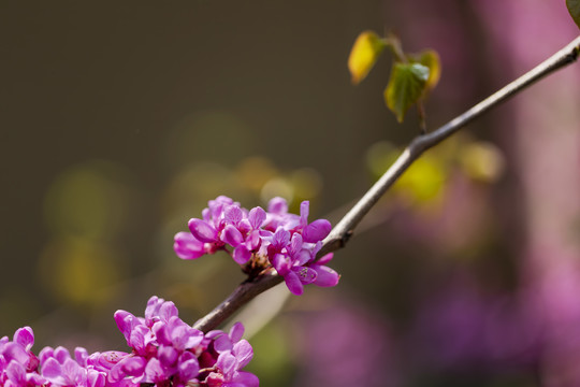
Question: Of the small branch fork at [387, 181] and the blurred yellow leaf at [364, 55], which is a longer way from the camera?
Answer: The blurred yellow leaf.

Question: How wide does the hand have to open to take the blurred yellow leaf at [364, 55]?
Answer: Approx. 0.7 cm.

